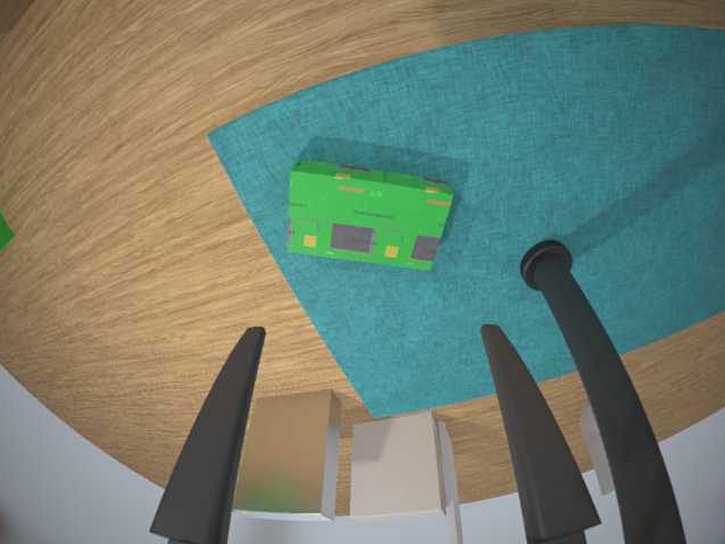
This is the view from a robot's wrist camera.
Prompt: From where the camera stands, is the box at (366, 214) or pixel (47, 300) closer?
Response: The box at (366, 214).

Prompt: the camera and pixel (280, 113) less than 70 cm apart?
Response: Yep.

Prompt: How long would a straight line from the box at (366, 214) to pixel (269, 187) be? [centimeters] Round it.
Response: 14 cm.

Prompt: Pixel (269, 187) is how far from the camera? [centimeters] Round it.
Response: 45 cm.

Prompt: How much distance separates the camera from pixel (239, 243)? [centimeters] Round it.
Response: 131 cm.

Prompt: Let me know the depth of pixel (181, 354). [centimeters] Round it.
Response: 177 cm.

